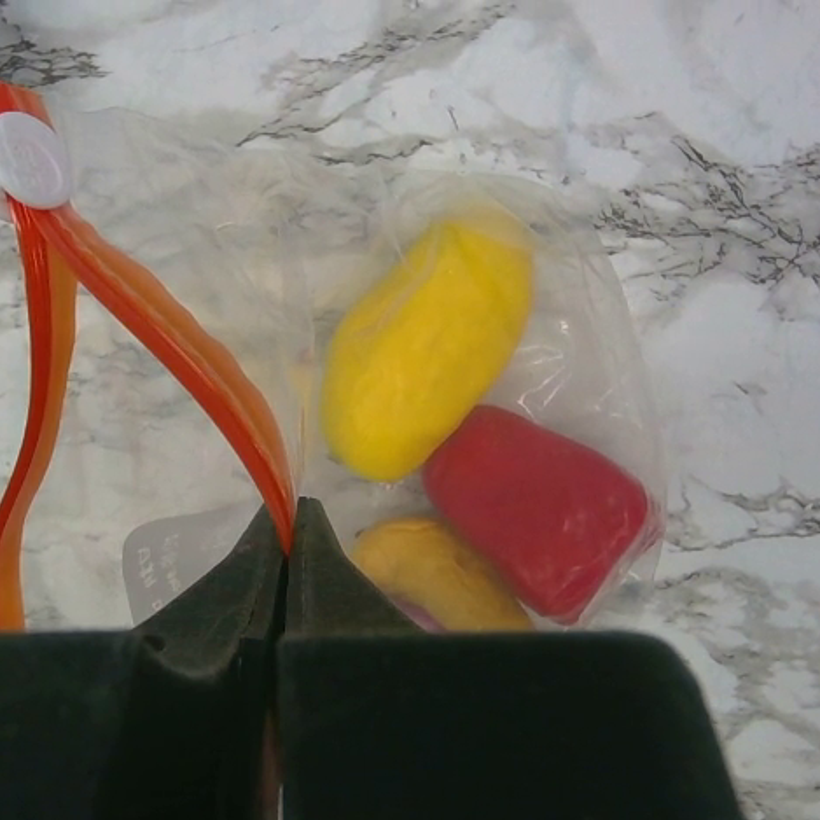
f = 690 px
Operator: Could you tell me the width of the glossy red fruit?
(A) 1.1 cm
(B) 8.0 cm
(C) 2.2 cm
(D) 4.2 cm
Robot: B
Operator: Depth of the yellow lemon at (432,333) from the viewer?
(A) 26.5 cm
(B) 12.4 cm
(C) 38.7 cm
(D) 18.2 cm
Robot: A
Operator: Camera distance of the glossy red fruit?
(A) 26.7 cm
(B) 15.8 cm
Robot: A
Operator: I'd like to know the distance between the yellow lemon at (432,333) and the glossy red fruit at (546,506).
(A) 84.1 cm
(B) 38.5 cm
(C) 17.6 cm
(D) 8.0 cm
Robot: D
